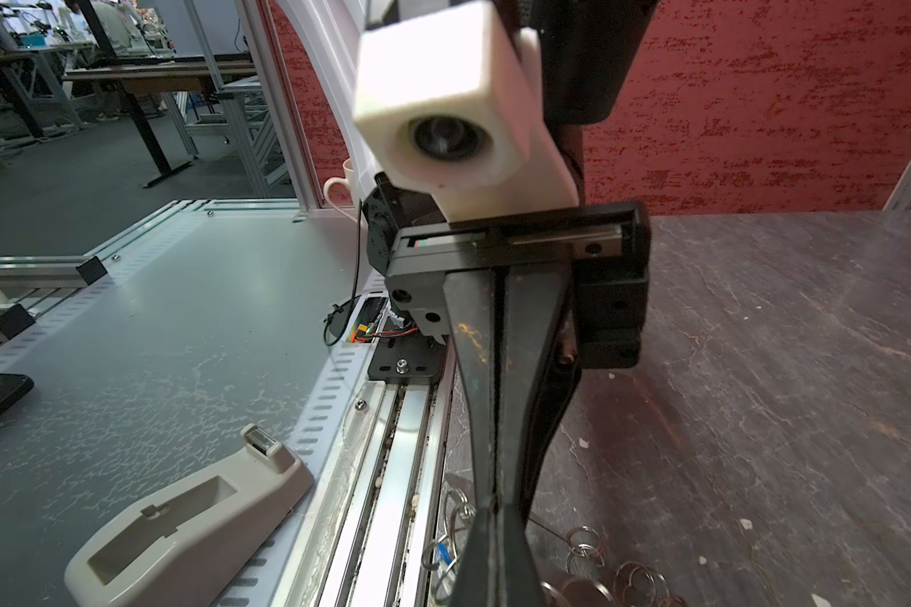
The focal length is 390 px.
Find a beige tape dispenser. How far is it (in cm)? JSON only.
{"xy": [183, 531], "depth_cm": 22.1}
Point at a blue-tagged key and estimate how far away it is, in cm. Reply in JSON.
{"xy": [442, 554], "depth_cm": 25.6}
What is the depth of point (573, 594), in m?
0.234
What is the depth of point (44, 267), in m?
0.515
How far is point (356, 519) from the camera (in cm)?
27.4
